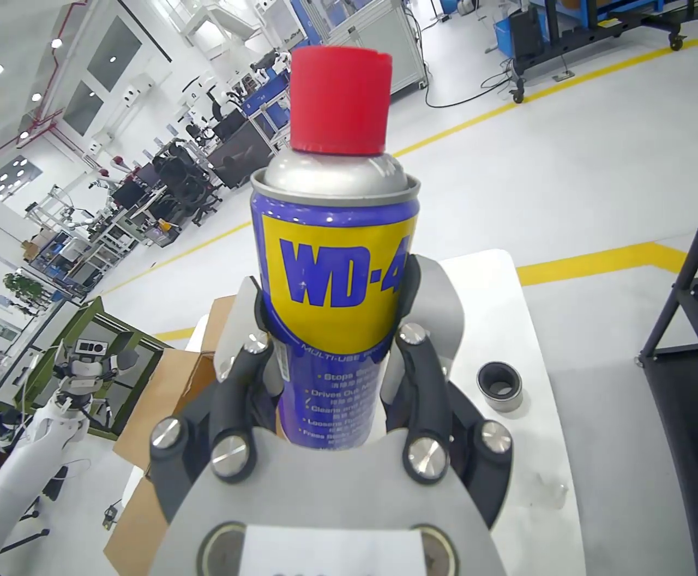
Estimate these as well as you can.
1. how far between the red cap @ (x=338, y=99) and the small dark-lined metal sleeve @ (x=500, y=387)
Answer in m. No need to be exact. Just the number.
0.4
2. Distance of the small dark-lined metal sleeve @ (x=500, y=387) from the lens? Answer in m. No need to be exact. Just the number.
0.3
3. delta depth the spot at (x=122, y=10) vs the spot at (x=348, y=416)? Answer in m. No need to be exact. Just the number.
3.9
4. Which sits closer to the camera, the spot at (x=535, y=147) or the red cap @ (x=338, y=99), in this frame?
red cap @ (x=338, y=99)
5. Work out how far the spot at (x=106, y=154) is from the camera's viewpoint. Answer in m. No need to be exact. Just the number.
5.5
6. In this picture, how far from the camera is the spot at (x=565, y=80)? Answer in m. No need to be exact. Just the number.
1.7
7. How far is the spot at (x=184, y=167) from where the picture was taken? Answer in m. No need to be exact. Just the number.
3.8
